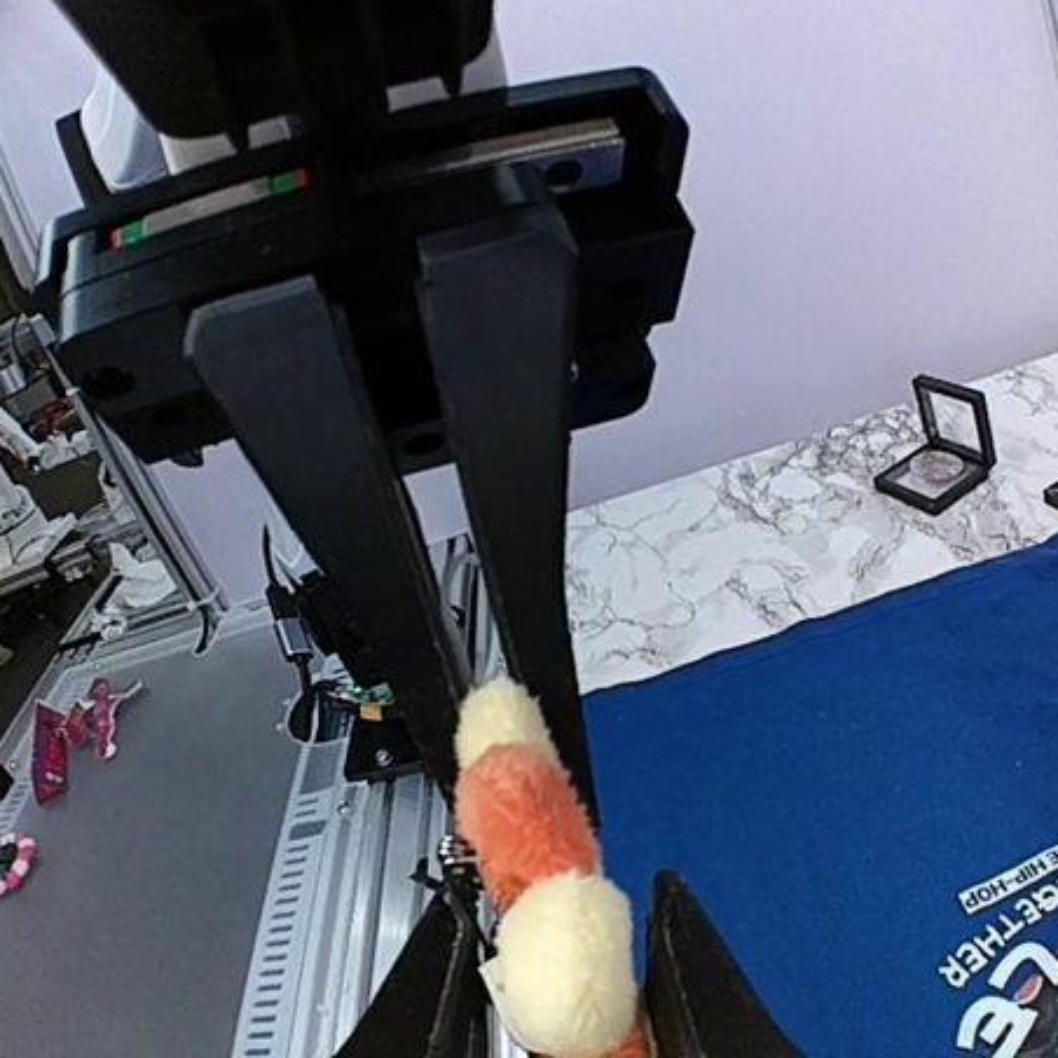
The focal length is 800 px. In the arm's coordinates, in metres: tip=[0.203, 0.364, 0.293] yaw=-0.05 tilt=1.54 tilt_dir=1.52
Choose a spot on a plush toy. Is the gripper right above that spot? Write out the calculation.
Plush toy: at (560, 974)
Where the gripper would land: (558, 905)
Gap right in the image ≈ 0.008 m
Gap up in the image ≈ -0.025 m
Image right, in the arm's axes = (cos(yaw), sin(yaw)) = (cos(-0.05), sin(-0.05)) = (0.999, -0.050)
Image up, in the arm's axes = (-sin(yaw), cos(yaw)) = (0.050, 0.999)
Move = gap right × image right + gap up × image up = 0.008 × (0.999, -0.050) + (-0.025) × (0.050, 0.999) = (0.007, -0.025) m
Target = tip + move = (0.203, 0.364) + (0.007, -0.025) = (0.210, 0.339) m
Length of the move = √(0.007² + (-0.025)²) = 0.026 m
Lined up (within 0.02 m)? 0.026 ≥ 0.02, so no
